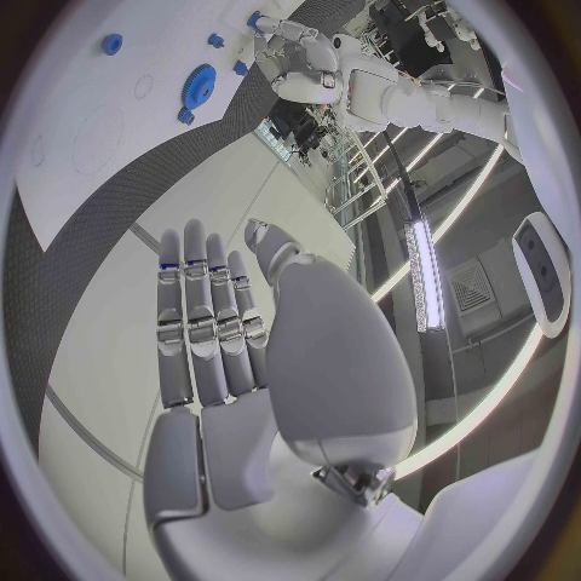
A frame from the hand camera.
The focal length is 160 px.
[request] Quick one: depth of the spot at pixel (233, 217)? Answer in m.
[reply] 1.331 m.
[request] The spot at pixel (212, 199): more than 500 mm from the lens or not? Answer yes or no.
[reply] Yes.
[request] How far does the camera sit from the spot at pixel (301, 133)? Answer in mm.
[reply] 1663 mm.
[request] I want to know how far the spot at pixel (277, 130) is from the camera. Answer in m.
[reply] 1.621 m.
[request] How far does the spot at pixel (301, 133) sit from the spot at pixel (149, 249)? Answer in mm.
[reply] 1914 mm.
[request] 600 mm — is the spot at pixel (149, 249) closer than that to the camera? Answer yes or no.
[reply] No.
